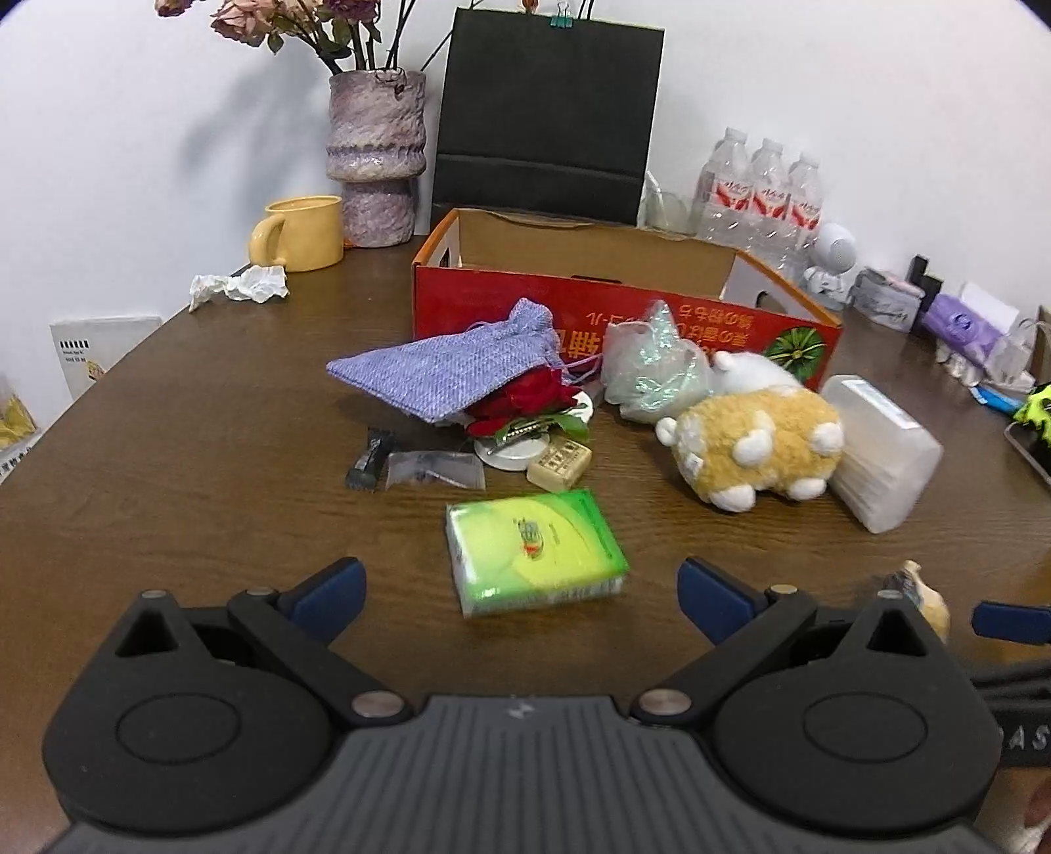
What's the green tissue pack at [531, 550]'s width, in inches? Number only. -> 2.6
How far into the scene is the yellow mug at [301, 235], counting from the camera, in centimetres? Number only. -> 47.9
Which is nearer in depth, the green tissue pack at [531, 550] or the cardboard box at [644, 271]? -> green tissue pack
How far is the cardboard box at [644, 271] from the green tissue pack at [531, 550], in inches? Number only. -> 16.9
